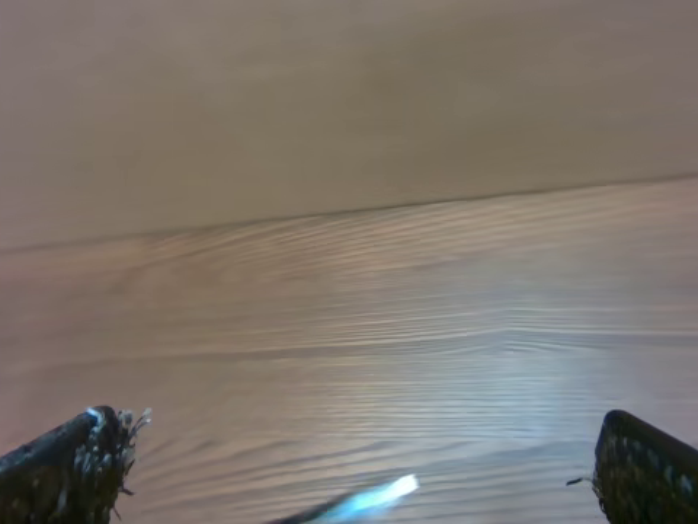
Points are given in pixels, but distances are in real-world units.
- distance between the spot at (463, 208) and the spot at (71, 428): 19.2 inches.
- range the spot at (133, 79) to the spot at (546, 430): 18.4 inches.
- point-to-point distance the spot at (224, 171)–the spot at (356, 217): 6.2 inches.
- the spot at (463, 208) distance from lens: 20.7 inches.
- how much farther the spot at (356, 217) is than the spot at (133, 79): 6.6 inches.
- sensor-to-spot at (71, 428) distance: 3.2 inches.
